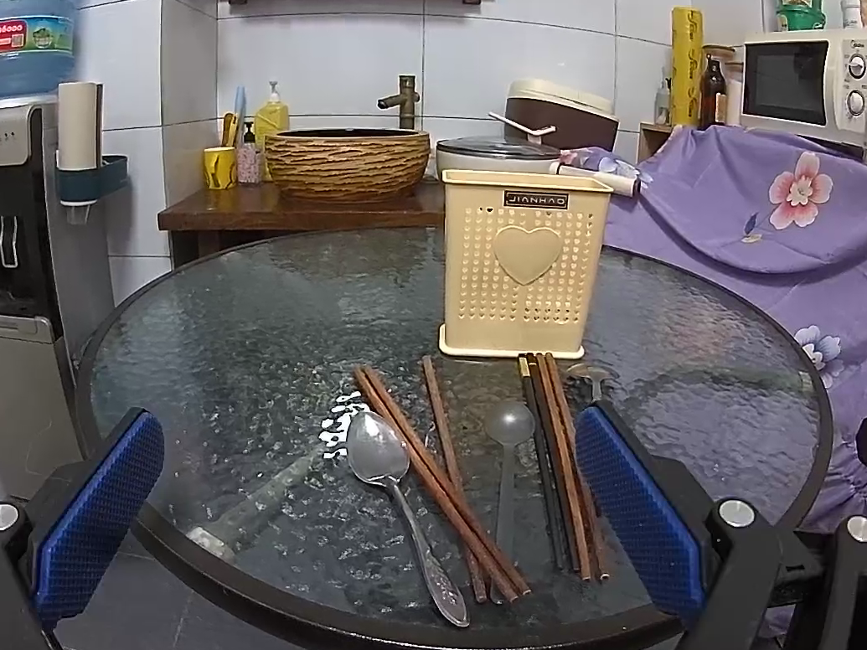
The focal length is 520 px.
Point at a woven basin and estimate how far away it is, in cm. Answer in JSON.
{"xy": [318, 163], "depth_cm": 104.0}
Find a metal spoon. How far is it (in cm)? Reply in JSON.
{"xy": [379, 458], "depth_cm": 29.7}
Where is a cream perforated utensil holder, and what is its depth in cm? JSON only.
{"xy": [523, 235], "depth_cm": 40.6}
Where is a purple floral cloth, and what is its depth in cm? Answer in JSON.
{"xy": [779, 208], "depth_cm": 76.3}
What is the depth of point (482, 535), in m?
0.237
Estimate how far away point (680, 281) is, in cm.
64.2
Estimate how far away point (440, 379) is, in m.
0.412
